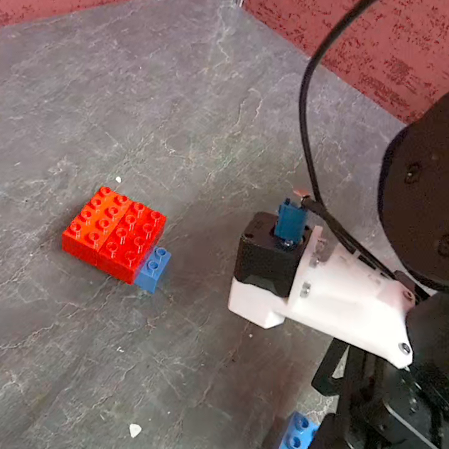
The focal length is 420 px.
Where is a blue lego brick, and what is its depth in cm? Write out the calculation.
Position in the image: (152, 267)
Opposite edges: (142, 288), (161, 247)
Size in pixels = sqrt((161 - 142)^2 + (288 - 247)^2) = 45 px
Real size ≈ 3.7 cm
Distance = focal length * real size / size in pixels = 420 * 3.7 / 45 = 34.5 cm
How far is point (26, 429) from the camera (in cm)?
28.2
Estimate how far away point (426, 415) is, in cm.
18.7
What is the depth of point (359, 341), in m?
0.198
